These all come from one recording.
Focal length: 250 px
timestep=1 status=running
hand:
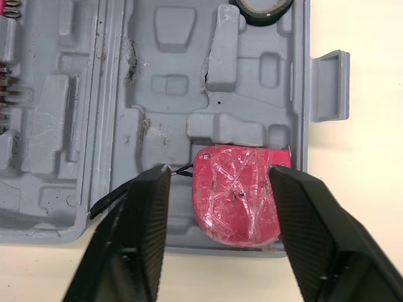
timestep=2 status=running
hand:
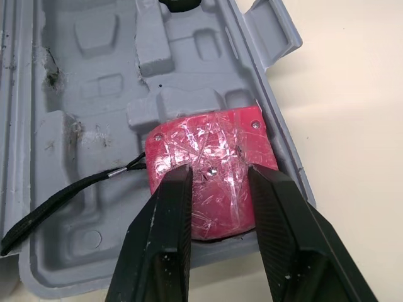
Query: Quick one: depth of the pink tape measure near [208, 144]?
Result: 4.3 inches
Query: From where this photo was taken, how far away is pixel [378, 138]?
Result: 5.3 inches
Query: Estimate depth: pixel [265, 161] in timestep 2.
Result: 4.2 inches
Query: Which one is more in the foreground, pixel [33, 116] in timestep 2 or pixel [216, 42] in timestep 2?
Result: Pixel [33, 116] in timestep 2
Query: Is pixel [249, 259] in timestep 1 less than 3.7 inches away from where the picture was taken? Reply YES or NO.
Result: NO
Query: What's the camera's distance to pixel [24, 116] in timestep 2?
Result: 4.7 inches
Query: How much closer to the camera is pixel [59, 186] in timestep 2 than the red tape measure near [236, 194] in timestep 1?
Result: 1.4 inches
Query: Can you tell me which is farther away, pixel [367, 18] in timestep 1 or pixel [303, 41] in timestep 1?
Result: Pixel [367, 18] in timestep 1
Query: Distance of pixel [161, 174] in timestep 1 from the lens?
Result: 3.7 inches
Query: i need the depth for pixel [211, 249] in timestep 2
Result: 3.8 inches
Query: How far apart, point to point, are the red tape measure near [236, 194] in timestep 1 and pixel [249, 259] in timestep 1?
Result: 2.1 inches
